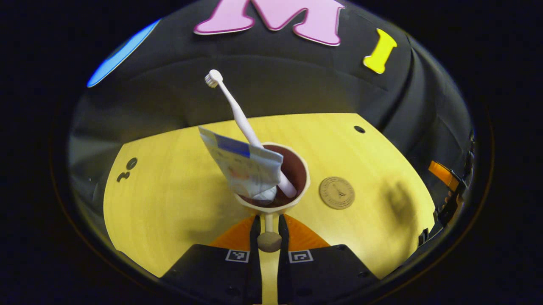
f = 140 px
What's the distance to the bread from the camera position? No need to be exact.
can't see any bread

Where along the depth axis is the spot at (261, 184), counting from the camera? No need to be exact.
4 inches

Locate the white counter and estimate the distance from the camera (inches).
not found

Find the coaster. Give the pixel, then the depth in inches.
(336, 192), 10 inches

